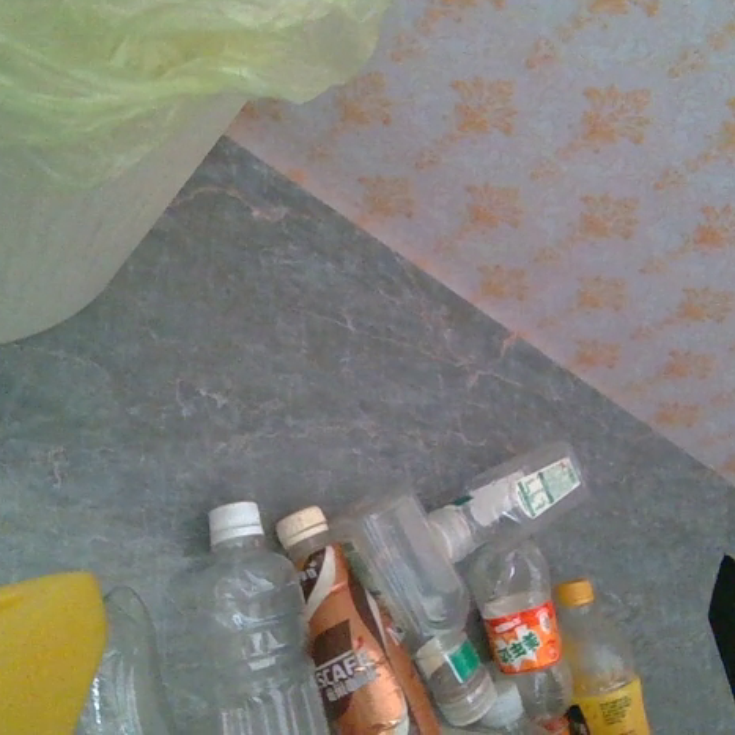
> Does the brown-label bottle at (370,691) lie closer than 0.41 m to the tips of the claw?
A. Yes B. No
A. Yes
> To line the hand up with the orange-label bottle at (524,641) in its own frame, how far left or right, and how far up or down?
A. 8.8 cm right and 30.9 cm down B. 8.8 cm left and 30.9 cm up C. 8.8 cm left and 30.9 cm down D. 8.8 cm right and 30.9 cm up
A. 8.8 cm right and 30.9 cm down
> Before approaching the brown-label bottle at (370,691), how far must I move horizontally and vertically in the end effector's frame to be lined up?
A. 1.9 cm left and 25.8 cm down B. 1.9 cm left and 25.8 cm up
A. 1.9 cm left and 25.8 cm down
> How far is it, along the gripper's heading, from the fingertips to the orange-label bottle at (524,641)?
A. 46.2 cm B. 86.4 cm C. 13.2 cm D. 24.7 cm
D. 24.7 cm
